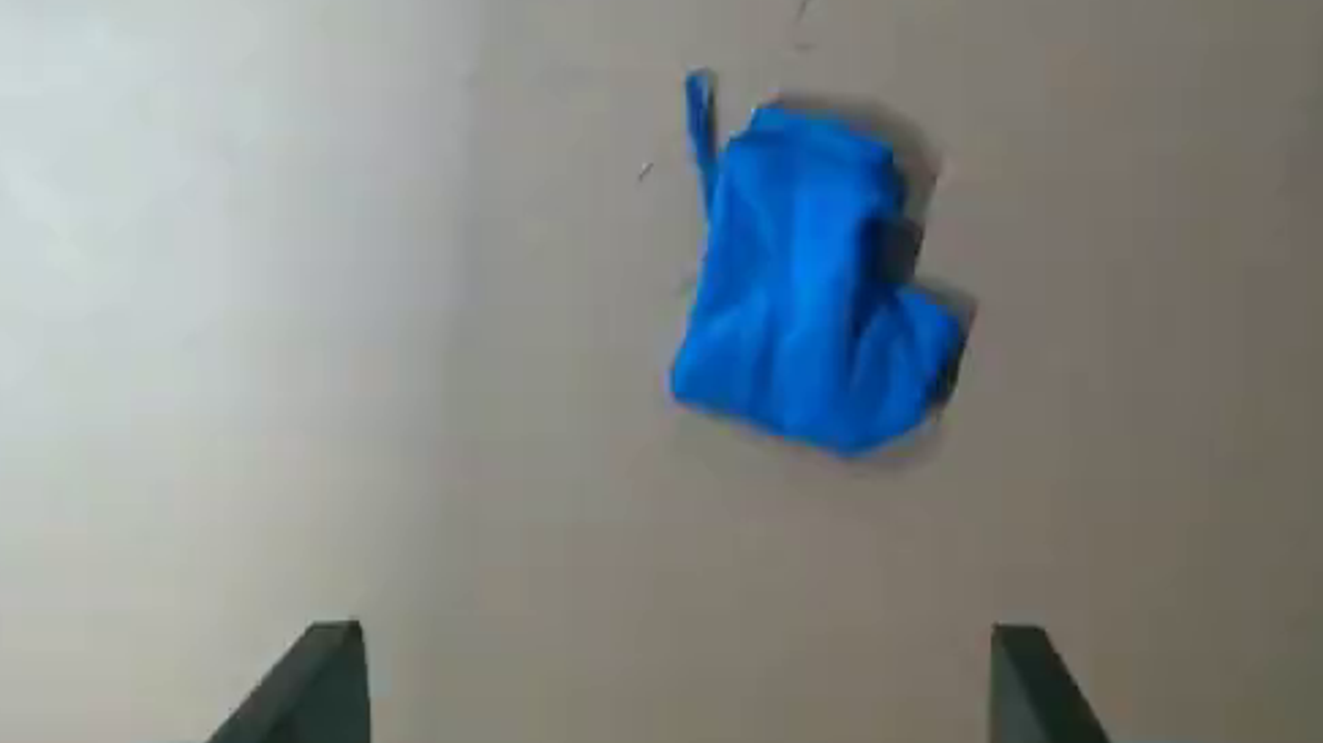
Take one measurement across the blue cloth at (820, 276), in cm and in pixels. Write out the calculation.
Physical size ≈ 14.8 cm
Opposite edges: (811, 443), (829, 117)
Size in pixels = √((829 − 811)² + (443 − 117)²) = 326 px
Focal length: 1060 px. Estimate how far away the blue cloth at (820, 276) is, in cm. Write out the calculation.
Depth = focal length × physical size ÷ size in pixels = 1060 × 14.8 ÷ 326 = 48.1 cm
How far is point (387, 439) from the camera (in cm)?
50.3
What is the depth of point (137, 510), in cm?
51.2
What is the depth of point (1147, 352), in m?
0.497
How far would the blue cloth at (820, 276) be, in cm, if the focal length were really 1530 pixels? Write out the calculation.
Depth = focal length × physical size ÷ size in pixels = 1530 × 14.8 ÷ 326 = 69.5 cm
